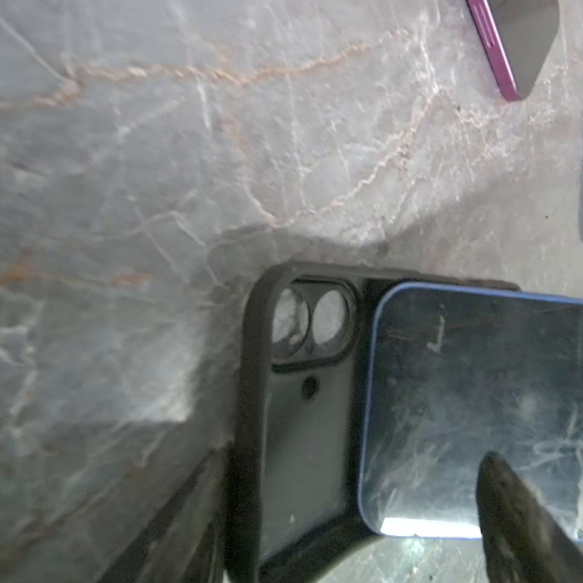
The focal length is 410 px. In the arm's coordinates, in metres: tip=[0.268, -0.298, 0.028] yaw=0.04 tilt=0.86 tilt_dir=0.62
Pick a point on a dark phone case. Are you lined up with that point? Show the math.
Dark phone case: pixel (289, 474)
Going straight down, the gripper lands at: (296, 439)
Error right in the image ≈ -0.002 m
Error up in the image ≈ -0.008 m
Image right, in the arm's axes = (cos(yaw), sin(yaw)) = (cos(0.04), sin(0.04)) = (0.999, 0.040)
Image up, in the arm's axes = (-sin(yaw), cos(yaw)) = (-0.040, 0.999)
Move = error right × image right + error up × image up = -0.002 × (0.999, 0.040) + (-0.008) × (-0.040, 0.999) = (-0.002, -0.008) m
New position = tip + move = (0.268, -0.298) + (-0.002, -0.008) = (0.266, -0.306) m
Length of the move = √((-0.002)² + (-0.008)²) = 0.008 m
Lined up (within 0.02 m)? 0.008 < 0.02, so yes
